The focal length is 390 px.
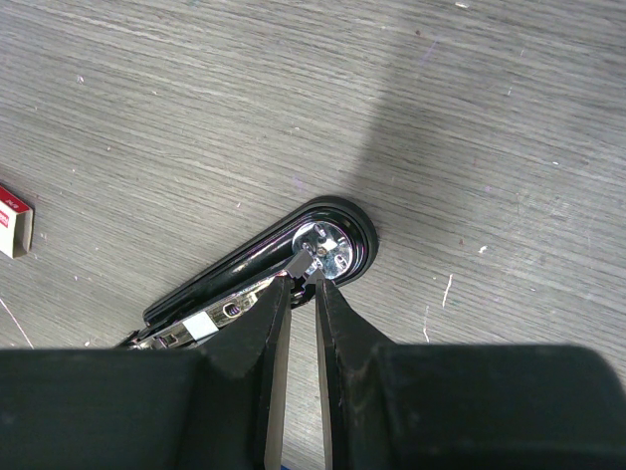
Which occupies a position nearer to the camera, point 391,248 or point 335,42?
point 335,42

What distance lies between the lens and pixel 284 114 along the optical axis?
6.61 inches

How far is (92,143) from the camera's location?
21.0cm

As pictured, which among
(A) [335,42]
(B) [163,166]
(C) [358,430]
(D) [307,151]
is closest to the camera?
(C) [358,430]

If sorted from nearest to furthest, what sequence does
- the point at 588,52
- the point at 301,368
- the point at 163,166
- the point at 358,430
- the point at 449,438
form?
the point at 449,438
the point at 358,430
the point at 588,52
the point at 163,166
the point at 301,368

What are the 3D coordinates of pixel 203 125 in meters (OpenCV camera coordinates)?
(-0.051, -0.051, 0.183)

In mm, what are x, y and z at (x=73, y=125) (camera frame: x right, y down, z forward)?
(-130, -59, 209)

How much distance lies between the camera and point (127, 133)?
0.655ft

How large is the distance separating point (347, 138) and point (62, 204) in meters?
0.18

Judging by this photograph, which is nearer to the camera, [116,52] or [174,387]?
[174,387]

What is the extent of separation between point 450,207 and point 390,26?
0.238ft

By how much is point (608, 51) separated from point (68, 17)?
224 millimetres

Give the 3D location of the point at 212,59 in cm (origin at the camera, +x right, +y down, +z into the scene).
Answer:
(-4.4, -7.6, 16.9)

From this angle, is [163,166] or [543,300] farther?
[163,166]

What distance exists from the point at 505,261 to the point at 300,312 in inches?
4.01

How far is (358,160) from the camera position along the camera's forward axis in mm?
165

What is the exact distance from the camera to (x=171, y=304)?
0.22 metres

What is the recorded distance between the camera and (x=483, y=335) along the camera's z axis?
6.93 inches

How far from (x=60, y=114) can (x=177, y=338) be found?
137mm

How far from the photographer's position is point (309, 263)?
17.2 centimetres

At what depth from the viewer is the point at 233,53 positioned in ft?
0.54

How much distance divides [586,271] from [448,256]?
0.05 metres

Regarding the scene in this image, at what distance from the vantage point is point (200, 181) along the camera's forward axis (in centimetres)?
19.6
